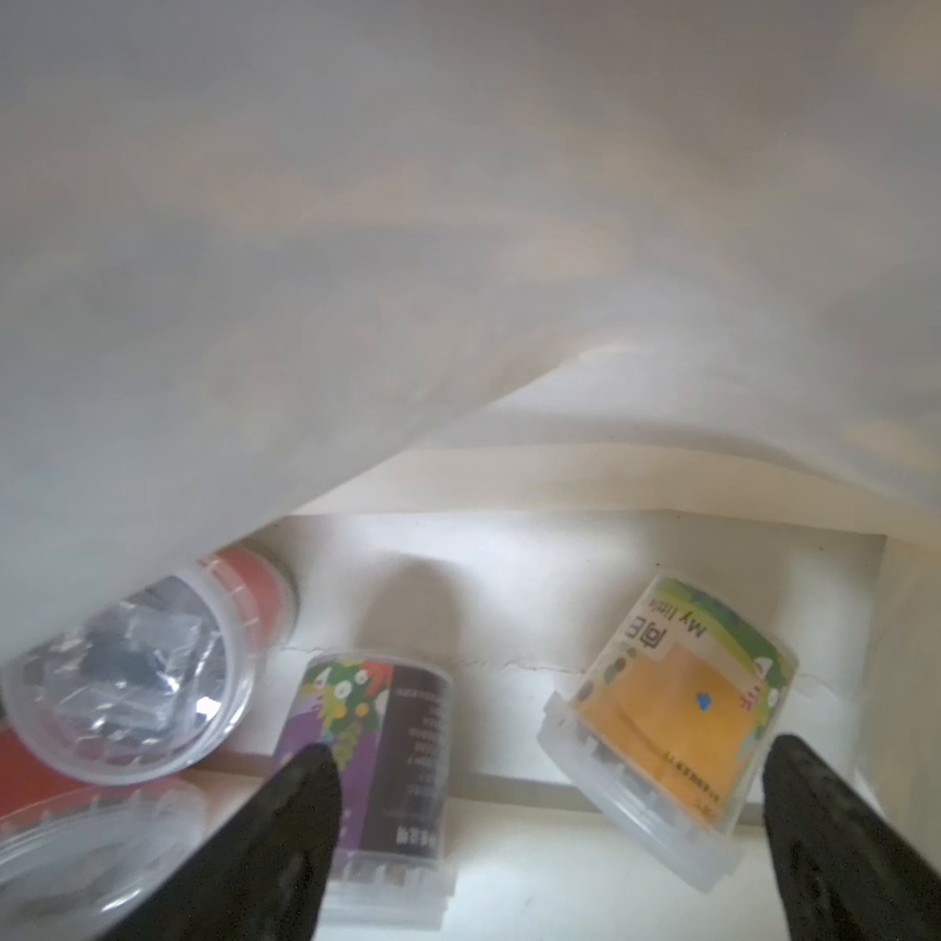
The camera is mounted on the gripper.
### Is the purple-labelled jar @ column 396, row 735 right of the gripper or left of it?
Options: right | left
left

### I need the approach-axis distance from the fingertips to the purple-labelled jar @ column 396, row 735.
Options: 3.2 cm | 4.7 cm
4.7 cm

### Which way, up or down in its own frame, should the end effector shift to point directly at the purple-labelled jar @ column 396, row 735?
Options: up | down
down

